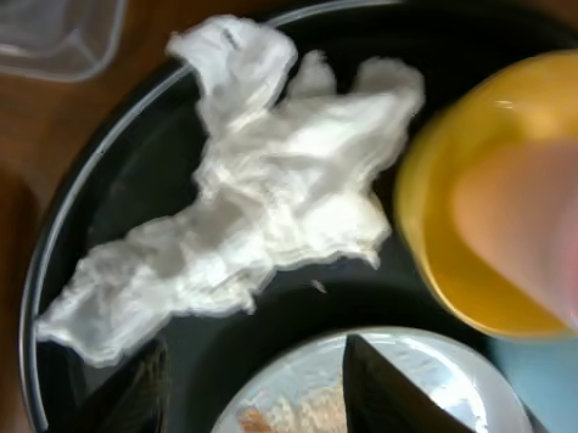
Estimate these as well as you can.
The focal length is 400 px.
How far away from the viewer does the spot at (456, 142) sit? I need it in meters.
0.164 m
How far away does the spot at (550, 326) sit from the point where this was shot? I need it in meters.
0.171 m
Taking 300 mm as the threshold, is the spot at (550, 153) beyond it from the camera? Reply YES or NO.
NO
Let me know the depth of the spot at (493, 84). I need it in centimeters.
15.4 cm
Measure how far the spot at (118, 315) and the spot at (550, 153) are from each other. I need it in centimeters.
19.7 cm
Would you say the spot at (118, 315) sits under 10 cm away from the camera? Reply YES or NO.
NO
